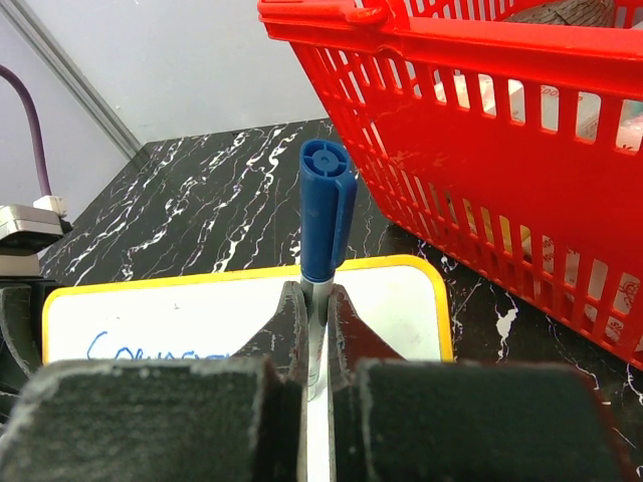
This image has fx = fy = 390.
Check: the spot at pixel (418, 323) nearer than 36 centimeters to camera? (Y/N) Y
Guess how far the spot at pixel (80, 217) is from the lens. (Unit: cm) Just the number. 71.2
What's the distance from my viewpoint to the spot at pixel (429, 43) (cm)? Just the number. 17.7
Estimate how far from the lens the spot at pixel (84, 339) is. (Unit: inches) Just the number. 11.2
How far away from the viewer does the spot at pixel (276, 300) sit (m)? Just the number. 0.224
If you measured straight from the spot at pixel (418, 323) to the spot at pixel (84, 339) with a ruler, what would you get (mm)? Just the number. 240
